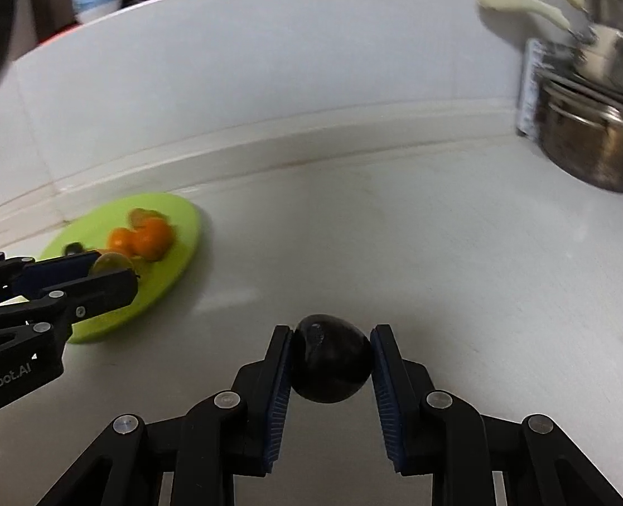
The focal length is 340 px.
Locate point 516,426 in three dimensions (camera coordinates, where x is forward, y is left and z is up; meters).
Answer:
(0.066, -0.050, -0.044)

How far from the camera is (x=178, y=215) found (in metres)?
0.341

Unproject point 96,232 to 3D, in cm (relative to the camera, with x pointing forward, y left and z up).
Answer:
(35.3, 25.7, 2.2)

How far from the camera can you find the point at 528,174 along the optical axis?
0.373 meters

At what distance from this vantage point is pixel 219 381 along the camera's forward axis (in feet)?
0.696

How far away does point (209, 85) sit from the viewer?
1.177ft

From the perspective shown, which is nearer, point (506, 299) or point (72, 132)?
point (506, 299)

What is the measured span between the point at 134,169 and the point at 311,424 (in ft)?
1.227

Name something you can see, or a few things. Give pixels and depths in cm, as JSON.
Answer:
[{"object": "dark fruit", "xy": [331, 358], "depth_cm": 10.3}, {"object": "plate", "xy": [182, 222], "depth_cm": 33.0}]

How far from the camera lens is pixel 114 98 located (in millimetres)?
336

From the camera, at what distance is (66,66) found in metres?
0.290

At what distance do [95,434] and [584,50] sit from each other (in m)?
0.647

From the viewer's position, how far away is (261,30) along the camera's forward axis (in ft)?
1.084

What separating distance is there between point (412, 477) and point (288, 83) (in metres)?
0.406

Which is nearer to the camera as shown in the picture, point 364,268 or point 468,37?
point 364,268

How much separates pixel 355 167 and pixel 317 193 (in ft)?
0.242

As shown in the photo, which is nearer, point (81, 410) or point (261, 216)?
point (81, 410)

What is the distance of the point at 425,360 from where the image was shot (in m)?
0.208
